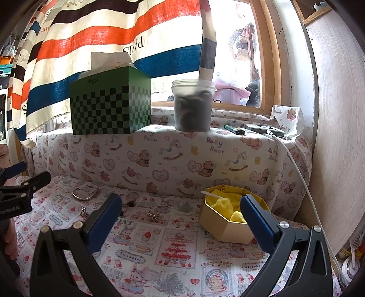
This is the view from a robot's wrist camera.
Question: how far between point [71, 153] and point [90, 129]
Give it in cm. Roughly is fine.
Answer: 14 centimetres

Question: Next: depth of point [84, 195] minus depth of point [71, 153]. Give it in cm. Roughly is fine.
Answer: -5 centimetres

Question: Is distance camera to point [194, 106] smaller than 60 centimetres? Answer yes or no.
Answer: yes

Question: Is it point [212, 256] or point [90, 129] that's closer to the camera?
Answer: point [212, 256]

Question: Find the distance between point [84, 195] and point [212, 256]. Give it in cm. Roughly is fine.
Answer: 30 centimetres

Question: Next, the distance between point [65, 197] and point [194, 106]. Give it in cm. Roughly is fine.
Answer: 37 centimetres

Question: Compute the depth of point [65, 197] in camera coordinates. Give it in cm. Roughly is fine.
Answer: 24 centimetres

